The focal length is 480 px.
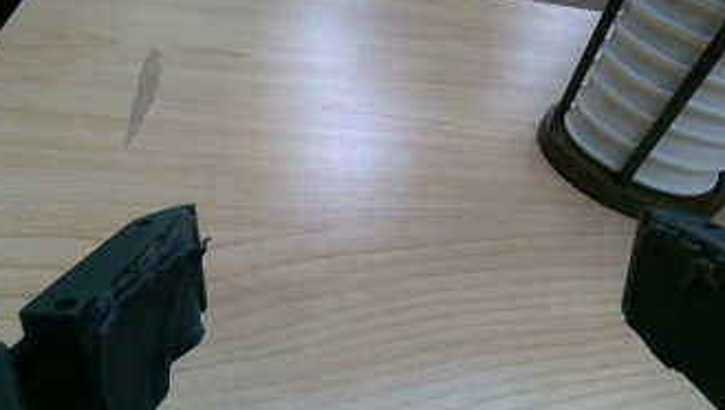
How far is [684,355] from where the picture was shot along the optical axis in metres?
0.082

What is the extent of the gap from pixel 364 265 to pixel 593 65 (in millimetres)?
174

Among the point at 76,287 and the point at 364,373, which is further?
the point at 364,373

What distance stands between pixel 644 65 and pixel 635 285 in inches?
6.66

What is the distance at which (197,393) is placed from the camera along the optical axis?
0.435ft

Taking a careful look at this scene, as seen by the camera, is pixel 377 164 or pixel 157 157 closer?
pixel 157 157

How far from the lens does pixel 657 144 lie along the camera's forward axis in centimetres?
22.8

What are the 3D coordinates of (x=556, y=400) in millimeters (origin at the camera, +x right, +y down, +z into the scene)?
(64, 64, 154)

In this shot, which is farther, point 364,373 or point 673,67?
point 673,67

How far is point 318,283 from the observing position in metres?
0.171

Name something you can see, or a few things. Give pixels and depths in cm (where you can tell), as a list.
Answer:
- black wire holder (613,184)
- dark scuff (142,91): 23.9 cm

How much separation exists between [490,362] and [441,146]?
5.09 inches

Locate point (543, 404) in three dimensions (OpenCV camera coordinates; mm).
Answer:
(58, 65, 152)

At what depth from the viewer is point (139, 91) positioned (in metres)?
0.239

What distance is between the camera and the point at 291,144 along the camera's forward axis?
0.231 m

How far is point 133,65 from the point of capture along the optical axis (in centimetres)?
25.6

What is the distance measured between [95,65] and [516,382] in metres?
0.247

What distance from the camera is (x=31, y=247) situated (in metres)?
0.158
